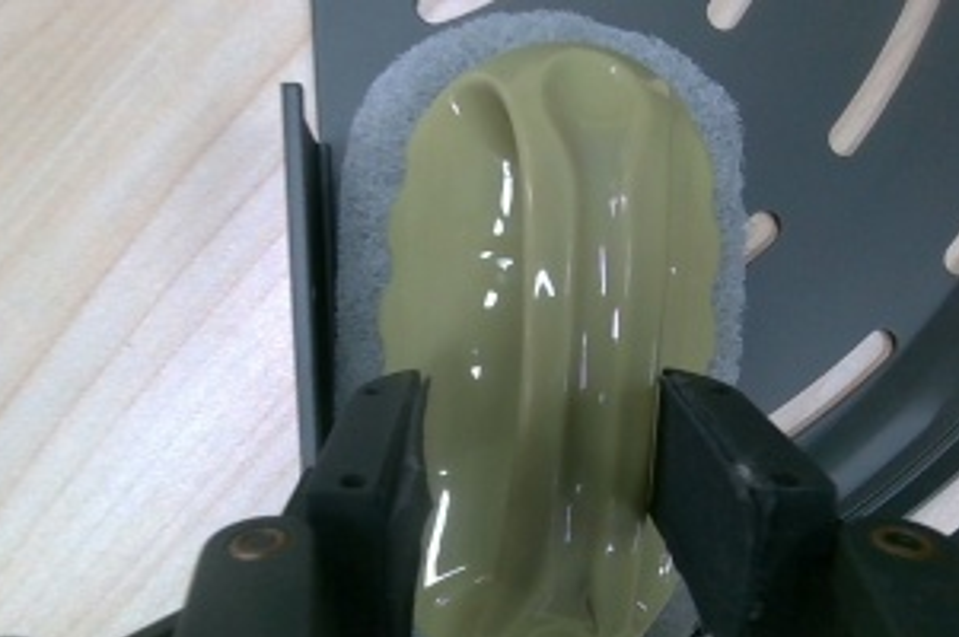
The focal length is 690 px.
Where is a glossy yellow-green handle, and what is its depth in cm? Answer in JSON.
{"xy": [555, 230], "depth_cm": 9.7}
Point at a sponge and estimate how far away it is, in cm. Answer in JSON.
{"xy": [457, 49], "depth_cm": 13.2}
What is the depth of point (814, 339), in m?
0.163
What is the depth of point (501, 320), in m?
0.101
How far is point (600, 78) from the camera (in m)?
0.106
